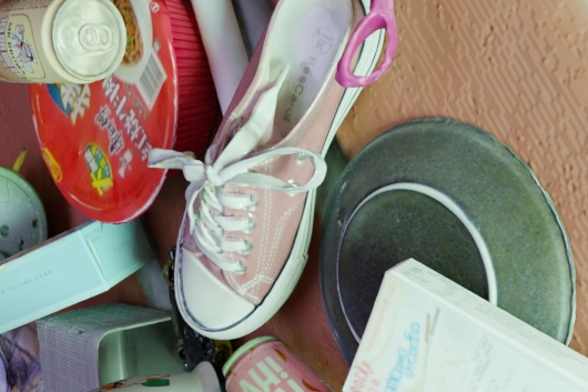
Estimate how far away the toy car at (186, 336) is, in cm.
73.1
